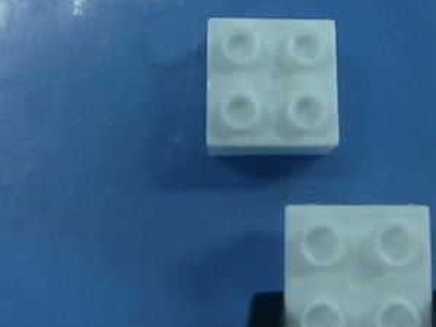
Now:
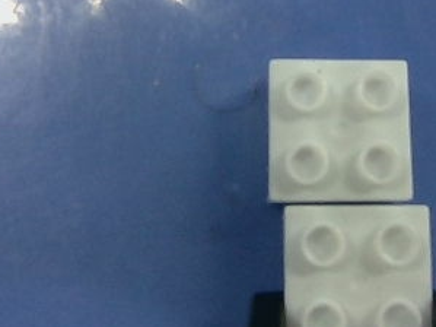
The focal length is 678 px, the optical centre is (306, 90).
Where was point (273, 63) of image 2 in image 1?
[211, 21]
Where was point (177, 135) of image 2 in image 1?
[124, 91]
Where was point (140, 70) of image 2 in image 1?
[91, 31]
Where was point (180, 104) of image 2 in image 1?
[127, 63]
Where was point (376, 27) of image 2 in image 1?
out of view
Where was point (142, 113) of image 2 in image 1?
[91, 70]
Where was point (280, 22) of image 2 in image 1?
out of view
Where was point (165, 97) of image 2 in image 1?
[114, 56]
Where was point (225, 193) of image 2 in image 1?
[168, 145]
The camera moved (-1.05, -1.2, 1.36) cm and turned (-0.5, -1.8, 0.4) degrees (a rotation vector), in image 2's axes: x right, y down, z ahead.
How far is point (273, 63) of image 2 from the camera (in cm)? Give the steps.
Same point in image 1: (211, 21)
Lens distortion: small
Without the rotation = (211, 21) rotated by (0.5, 1.8, -0.4) degrees = (232, 16)
Disparity in y = 16 - 63 = -47 px
Pixels from centre = 16 - 90 = -74 px
Depth = (focal length * move down - pixels from centre * move ahead) / disparity = (678 * (-1.2) - (-74) * 1.36) / (-47) = (-813.6 - (-100.64)) / (-47) = -712.96 / (-47) = 15.2 cm
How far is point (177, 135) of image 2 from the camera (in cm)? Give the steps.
Same point in image 1: (124, 91)
Lens distortion: small
Without the rotation = (124, 91) rotated by (0.5, 1.8, -0.4) degrees = (147, 86)
Disparity in y = 86 - 135 = -49 px
Pixels from centre = 86 - 90 = -4 px
Depth = (focal length * move down - pixels from centre * move ahead) / disparity = (678 * (-1.2) - (-4) * 1.36) / (-49) = (-813.6 - (-5.44)) / (-49) = -808.16 / (-49) = 16.5 cm
